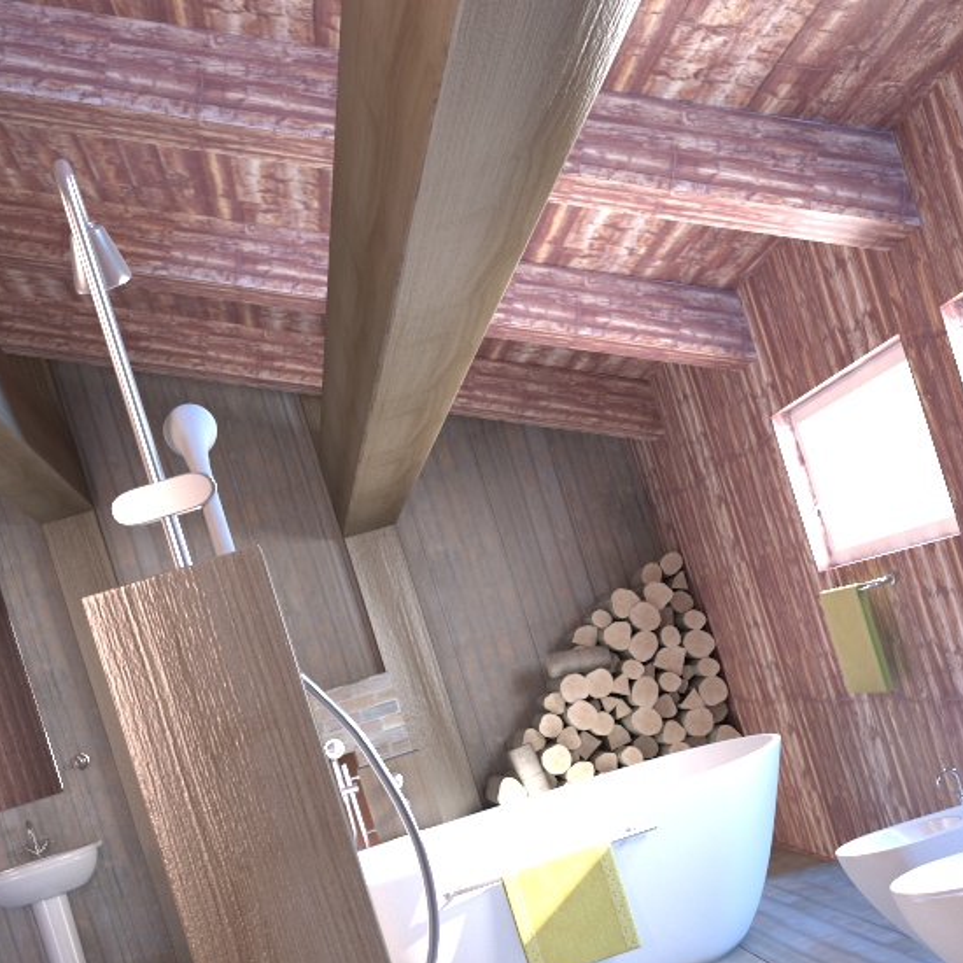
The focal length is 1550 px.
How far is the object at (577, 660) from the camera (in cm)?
733.9
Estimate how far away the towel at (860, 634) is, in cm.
514.9
